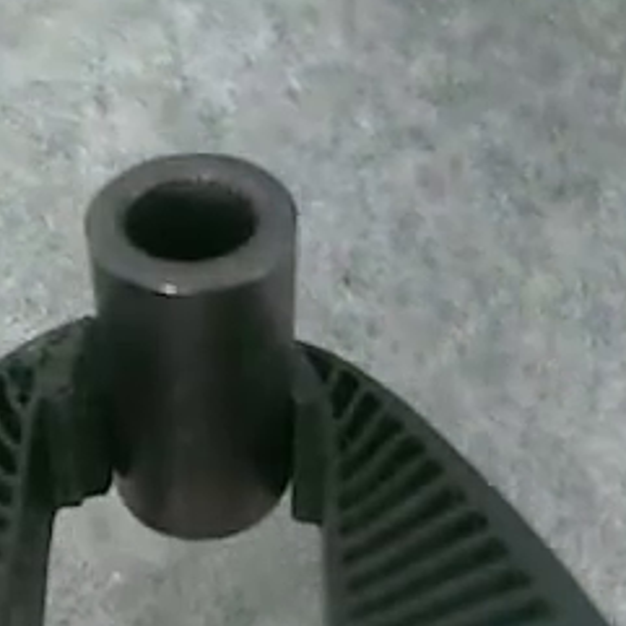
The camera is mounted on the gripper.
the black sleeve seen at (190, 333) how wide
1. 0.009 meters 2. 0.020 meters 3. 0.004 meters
2
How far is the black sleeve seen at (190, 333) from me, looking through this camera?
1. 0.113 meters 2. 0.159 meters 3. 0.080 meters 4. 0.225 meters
1
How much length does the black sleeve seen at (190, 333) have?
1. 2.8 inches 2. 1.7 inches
2
